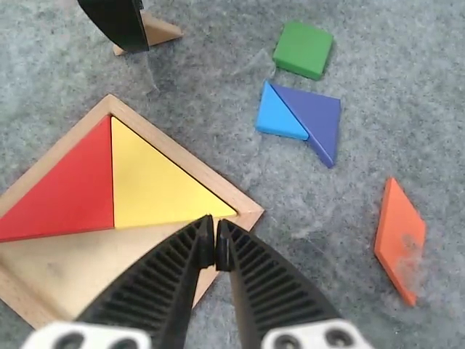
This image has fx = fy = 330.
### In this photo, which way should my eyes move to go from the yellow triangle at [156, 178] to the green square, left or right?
right

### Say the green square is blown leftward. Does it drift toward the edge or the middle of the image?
the middle

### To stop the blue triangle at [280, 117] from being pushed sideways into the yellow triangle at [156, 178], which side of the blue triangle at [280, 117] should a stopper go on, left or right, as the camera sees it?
left

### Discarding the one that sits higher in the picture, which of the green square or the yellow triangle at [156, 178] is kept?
the yellow triangle

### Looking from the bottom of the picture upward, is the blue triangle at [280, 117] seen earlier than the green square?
yes

